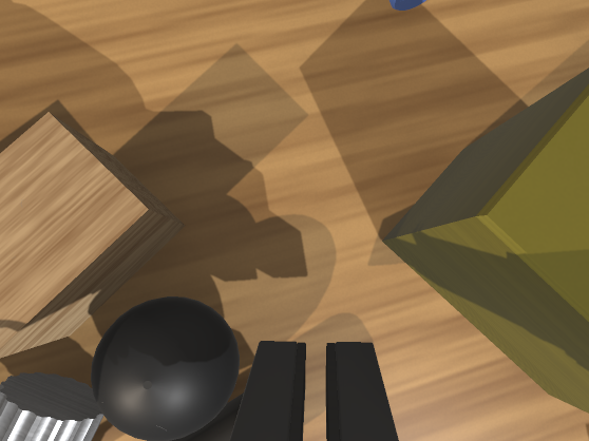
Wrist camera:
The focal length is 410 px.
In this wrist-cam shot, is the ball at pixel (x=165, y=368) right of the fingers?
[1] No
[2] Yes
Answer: [1] No
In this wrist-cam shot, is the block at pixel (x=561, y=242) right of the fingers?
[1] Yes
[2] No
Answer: [1] Yes
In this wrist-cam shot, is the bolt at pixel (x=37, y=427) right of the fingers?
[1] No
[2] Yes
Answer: [1] No
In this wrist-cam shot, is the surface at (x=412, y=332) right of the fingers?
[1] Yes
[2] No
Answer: [1] Yes
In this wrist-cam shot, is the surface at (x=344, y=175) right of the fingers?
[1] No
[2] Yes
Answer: [2] Yes
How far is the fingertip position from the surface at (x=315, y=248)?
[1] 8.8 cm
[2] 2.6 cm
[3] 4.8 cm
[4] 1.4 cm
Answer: [3] 4.8 cm
